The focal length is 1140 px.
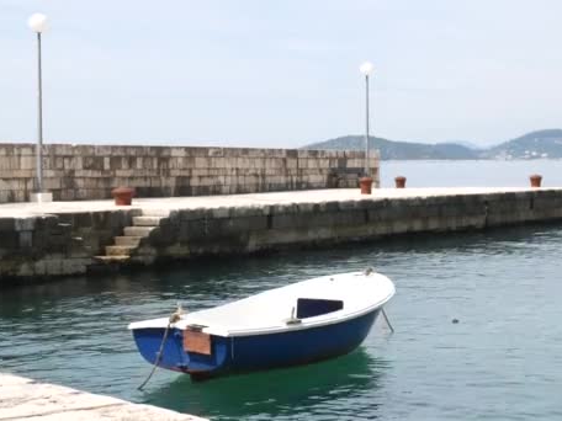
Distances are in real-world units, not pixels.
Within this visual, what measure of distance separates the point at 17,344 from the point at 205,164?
17.5m

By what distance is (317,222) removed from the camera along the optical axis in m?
28.9

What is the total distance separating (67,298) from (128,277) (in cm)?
304

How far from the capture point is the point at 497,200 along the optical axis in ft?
122

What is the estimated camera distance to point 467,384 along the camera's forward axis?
12815mm

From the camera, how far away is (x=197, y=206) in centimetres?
2626

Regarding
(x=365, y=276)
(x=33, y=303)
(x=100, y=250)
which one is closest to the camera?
(x=365, y=276)

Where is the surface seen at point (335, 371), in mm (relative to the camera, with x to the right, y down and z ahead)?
(647, 1897, 13418)

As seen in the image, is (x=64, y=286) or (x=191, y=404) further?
(x=64, y=286)

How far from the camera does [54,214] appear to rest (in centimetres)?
2219

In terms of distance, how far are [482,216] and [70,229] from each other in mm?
17676

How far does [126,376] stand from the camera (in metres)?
13.1

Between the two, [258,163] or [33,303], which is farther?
[258,163]

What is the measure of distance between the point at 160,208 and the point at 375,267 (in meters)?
4.88

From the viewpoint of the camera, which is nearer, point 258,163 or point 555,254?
point 555,254

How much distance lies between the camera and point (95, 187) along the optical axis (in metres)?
29.1

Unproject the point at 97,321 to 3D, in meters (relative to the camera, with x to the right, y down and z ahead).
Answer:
(-2.75, 1.68, 17.11)

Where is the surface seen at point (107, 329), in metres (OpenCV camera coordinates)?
(-2.50, 1.71, 16.42)

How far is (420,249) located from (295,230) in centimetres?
376

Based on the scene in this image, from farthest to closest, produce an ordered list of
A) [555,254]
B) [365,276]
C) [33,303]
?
[555,254], [33,303], [365,276]

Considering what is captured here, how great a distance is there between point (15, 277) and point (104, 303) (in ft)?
9.56

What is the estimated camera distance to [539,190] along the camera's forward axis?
40535mm

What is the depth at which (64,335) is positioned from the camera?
1593cm
